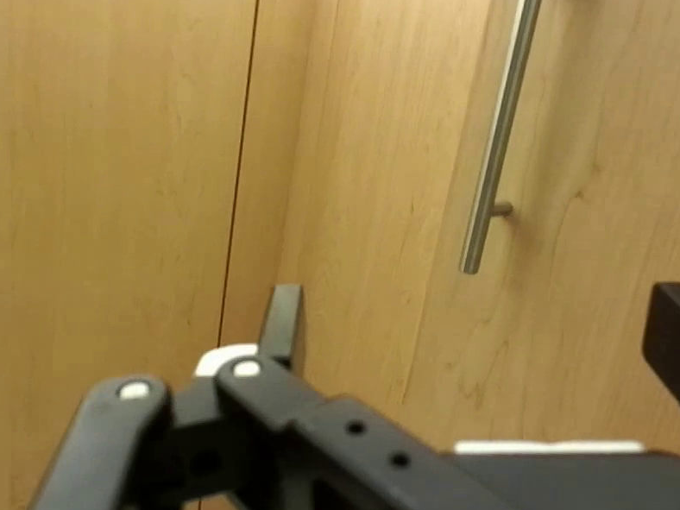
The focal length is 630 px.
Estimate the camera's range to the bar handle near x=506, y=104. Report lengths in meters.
0.480
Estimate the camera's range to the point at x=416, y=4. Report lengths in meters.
0.605
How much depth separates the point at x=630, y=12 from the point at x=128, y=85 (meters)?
0.280
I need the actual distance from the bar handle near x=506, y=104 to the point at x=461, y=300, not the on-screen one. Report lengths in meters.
0.175
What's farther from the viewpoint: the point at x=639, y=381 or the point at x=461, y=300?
point at x=461, y=300
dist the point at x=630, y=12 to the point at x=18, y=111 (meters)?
0.577
